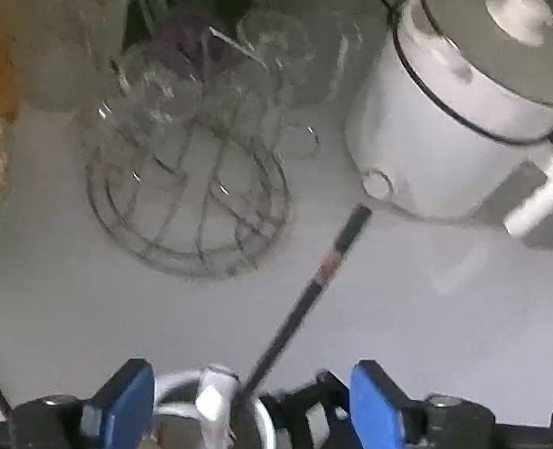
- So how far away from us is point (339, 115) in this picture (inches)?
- 23.7 in
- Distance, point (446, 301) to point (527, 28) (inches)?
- 9.8 in
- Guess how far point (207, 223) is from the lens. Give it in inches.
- 19.1 in
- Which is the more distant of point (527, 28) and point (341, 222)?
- Point (341, 222)
